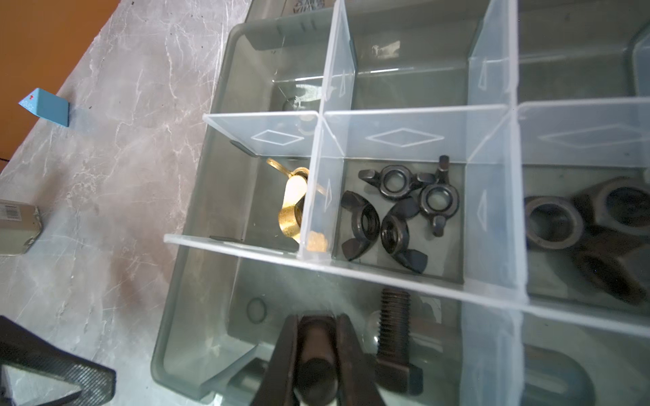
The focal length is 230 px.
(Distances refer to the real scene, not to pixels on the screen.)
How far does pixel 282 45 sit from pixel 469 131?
0.13m

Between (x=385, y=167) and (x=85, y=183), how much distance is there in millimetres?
312

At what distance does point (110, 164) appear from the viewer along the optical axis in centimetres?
24.0

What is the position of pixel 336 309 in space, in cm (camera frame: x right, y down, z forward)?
(1.1, 6.4, 13.9)

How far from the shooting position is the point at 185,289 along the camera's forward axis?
127 mm

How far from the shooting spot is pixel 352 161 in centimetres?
15.4

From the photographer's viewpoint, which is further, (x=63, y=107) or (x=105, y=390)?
(x=63, y=107)

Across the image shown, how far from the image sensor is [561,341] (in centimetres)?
10.5

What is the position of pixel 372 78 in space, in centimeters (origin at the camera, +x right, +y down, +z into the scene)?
(3.9, -7.9, 16.1)

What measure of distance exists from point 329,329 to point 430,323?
0.07m

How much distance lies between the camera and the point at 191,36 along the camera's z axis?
242 millimetres

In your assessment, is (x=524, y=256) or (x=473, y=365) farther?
(x=473, y=365)

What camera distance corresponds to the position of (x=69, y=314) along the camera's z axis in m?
0.21

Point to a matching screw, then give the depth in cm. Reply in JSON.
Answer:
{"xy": [393, 326], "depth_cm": 11.2}

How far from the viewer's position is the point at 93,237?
0.23 m

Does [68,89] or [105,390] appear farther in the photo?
[68,89]

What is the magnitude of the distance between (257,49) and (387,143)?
0.373 feet

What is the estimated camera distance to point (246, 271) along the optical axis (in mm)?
161
